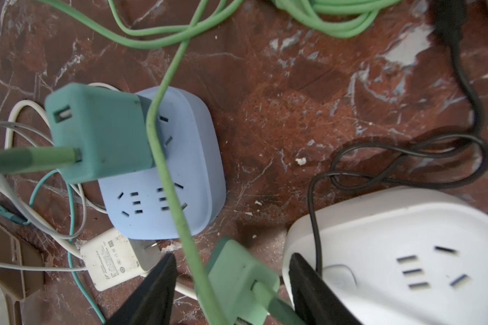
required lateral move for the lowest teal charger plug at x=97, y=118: left
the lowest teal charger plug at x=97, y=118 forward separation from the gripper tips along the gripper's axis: 0.022 meters
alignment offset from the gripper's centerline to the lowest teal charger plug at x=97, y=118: 0.060 meters left; 0.066 meters up
